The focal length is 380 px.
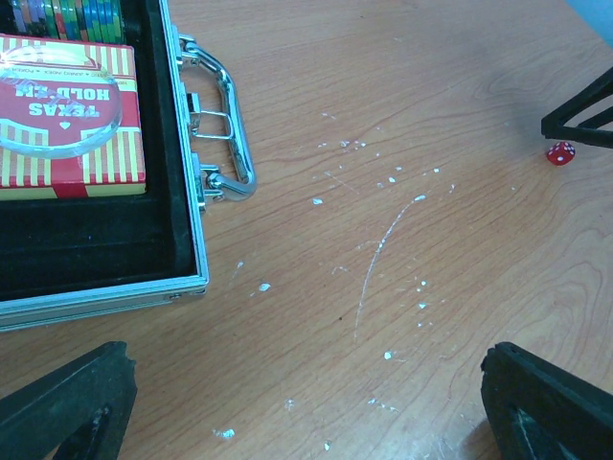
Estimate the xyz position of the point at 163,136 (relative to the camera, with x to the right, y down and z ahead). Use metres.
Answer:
(-0.070, -0.047, 0.186)

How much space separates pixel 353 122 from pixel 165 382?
21.4cm

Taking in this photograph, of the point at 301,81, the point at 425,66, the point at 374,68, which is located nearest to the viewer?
the point at 301,81

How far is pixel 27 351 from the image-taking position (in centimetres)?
15.9

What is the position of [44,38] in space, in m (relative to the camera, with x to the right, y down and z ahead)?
(-0.137, -0.101, 0.196)

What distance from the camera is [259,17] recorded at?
299 millimetres

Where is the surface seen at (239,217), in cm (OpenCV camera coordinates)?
(-3.7, -0.8, 21.9)

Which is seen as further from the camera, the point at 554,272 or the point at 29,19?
the point at 554,272

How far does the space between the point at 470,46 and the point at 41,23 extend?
1.226 ft

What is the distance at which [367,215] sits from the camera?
24.9 centimetres

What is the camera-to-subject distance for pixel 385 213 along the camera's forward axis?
0.255 metres

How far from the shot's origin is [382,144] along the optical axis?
28.2cm

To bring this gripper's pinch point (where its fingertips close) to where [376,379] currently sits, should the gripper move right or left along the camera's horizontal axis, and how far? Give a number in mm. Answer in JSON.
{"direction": "right", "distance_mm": 39}

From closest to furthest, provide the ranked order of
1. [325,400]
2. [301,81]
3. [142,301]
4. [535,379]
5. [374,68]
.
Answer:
[535,379]
[142,301]
[325,400]
[301,81]
[374,68]

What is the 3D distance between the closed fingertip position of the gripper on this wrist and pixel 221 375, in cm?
10.0

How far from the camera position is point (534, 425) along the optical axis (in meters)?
0.078

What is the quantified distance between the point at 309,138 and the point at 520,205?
0.183 metres

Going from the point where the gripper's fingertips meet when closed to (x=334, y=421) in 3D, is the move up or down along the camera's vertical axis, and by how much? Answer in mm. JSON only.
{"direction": "down", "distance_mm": 61}

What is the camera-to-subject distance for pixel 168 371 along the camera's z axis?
0.173m

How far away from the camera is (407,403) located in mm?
203

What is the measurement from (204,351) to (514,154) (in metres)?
0.306

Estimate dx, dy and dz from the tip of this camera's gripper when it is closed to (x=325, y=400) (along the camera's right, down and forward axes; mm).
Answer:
(10, 51, 95)

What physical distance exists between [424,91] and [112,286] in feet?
0.958

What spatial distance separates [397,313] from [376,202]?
0.250 feet

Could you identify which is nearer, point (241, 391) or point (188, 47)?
point (241, 391)

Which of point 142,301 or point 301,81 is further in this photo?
point 301,81

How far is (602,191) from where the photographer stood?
35.1 centimetres
